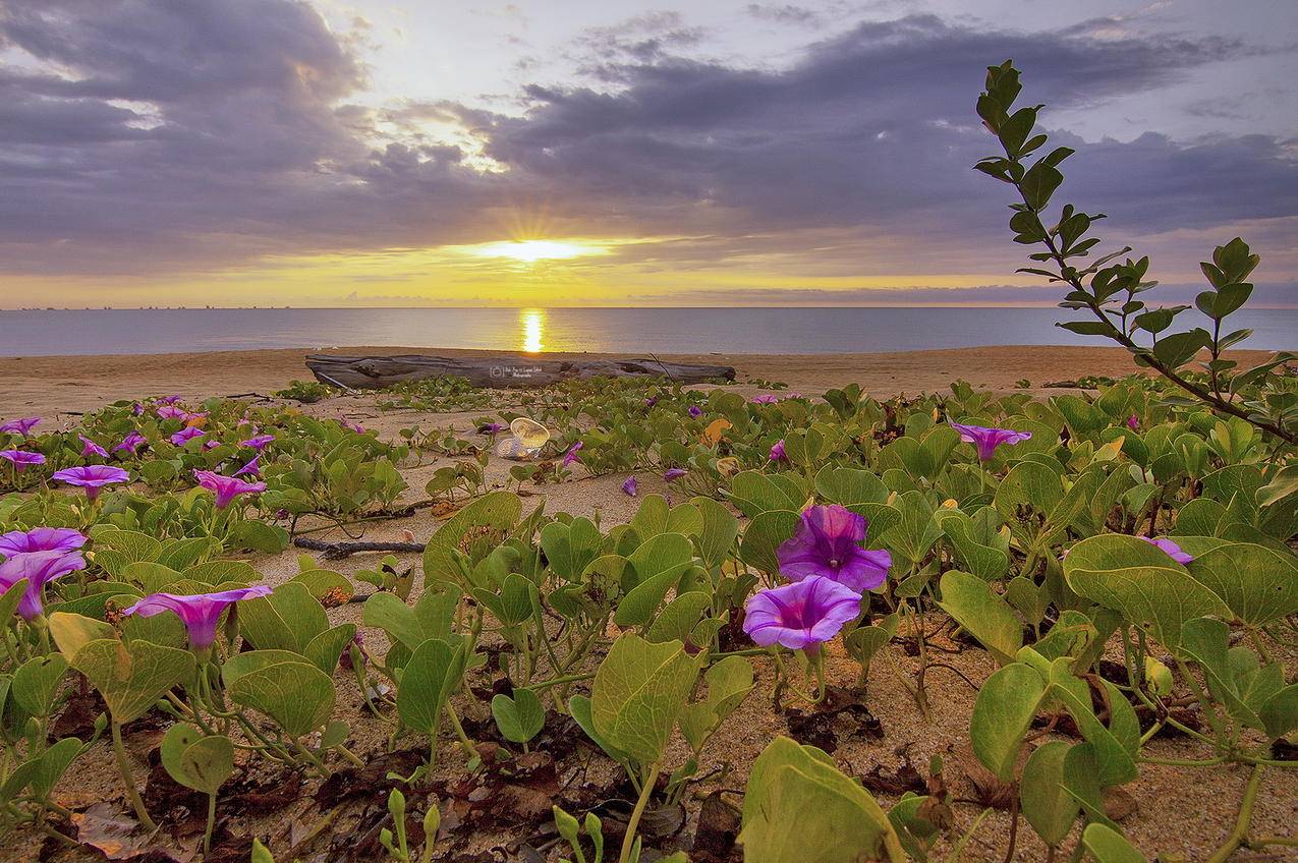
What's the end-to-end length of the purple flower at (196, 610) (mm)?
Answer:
That's around 66mm.
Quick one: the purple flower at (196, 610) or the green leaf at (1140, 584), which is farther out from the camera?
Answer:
The purple flower, it's more distant.
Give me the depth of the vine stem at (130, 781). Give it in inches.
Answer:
Approximately 14.9in.
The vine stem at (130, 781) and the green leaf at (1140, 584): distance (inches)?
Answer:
They're about 16.5in apart.
